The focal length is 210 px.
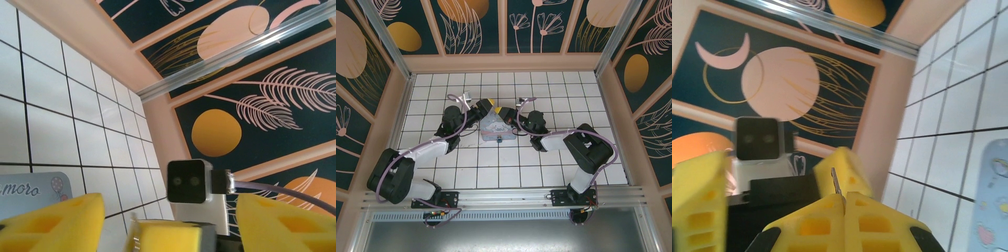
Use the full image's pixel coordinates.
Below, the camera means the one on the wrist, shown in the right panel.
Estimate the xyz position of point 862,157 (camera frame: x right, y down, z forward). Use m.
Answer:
(0.074, 0.097, 0.681)

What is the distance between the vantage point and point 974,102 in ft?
1.09

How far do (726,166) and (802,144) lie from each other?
579mm

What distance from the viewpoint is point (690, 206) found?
0.09 meters

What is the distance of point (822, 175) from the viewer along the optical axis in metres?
0.15

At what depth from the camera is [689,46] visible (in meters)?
0.65

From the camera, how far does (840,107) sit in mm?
692

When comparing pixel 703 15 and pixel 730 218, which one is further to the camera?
pixel 703 15

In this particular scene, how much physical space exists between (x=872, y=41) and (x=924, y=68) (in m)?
0.22

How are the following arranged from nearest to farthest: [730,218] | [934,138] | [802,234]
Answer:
[802,234], [730,218], [934,138]

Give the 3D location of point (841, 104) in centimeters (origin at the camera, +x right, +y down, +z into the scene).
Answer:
(0.7, -8.0, 69.4)

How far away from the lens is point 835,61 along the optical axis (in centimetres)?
70.4

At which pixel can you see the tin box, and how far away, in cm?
[992,210], 16.2 cm

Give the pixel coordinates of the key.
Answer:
[837, 181]

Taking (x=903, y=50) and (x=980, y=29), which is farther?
(x=903, y=50)

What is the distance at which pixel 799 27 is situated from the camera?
69.8cm

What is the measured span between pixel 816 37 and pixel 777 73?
7.10 inches

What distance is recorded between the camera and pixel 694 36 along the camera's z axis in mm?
656

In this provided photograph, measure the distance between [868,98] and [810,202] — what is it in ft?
1.87
